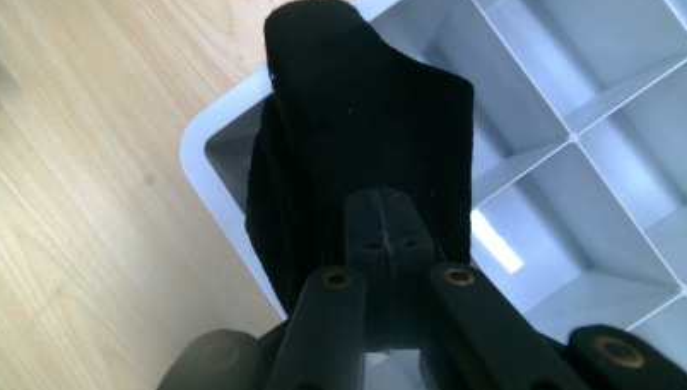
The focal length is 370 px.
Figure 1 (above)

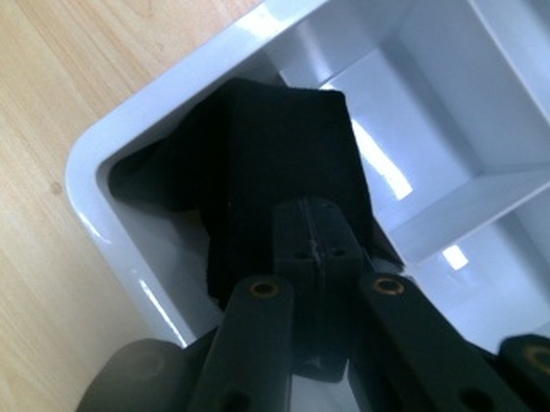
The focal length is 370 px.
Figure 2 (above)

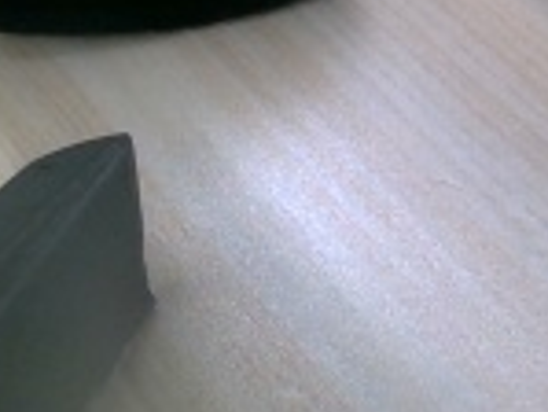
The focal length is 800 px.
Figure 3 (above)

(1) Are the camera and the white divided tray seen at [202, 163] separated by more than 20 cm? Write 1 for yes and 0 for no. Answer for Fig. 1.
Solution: 0
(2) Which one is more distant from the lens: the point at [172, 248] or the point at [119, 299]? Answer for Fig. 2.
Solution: point at [119, 299]
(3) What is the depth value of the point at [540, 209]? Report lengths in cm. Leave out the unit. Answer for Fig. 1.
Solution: 19.8
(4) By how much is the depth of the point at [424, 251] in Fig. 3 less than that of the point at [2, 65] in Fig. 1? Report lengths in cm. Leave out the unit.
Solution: 10.5
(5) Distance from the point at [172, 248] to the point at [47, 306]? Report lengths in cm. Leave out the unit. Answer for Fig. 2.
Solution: 11.5
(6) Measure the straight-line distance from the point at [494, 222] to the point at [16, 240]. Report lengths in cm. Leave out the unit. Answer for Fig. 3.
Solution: 6.0
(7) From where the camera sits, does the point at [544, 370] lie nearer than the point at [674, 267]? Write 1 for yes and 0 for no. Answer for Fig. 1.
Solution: 1
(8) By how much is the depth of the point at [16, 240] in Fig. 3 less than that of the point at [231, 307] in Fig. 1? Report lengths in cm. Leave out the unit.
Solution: 13.3
